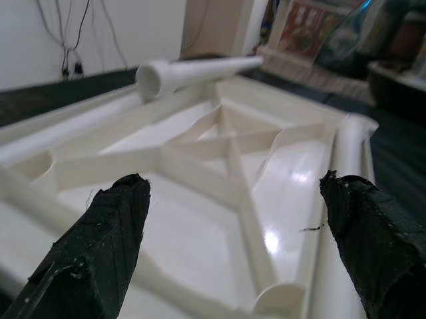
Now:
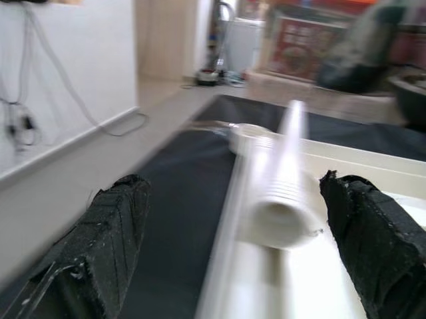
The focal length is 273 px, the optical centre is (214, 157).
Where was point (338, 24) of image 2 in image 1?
[344, 11]
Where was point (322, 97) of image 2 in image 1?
[319, 77]
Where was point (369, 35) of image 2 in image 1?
[372, 24]
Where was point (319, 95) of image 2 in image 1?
[317, 75]
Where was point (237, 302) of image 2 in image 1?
[114, 103]
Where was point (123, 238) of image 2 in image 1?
on the gripper
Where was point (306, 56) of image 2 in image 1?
[311, 37]
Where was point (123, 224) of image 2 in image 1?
on the gripper
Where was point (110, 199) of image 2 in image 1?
on the gripper
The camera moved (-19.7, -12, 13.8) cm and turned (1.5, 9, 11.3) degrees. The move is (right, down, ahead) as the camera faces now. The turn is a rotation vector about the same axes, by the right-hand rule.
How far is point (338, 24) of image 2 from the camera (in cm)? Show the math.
In image 1: (344, 11)
Lens distortion: small
Without the rotation = (344, 11) rotated by (-1.5, -9, -11.3) degrees = (266, 10)
Disparity in x = 266 - 338 = -72 px
Pixels from centre = 266 - 214 = 52 px
Depth = (focal length * move right - pixels from centre * move ahead) / disparity = (273 * (-19.7) - 52 * 13.8) / (-72) = (-5378.1 - 717.6) / (-72) = -6095.7 / (-72) = 84.7 cm
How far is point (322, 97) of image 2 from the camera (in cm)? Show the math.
In image 1: (319, 77)
Lens distortion: small
Without the rotation = (319, 77) rotated by (-1.5, -9, -11.3) degrees = (256, 74)
Disparity in x = 256 - 322 = -66 px
Pixels from centre = 256 - 214 = 42 px
Depth = (focal length * move right - pixels from centre * move ahead) / disparity = (273 * (-19.7) - 42 * 13.8) / (-66) = (-5378.1 - 579.6) / (-66) = -5957.7 / (-66) = 90.3 cm
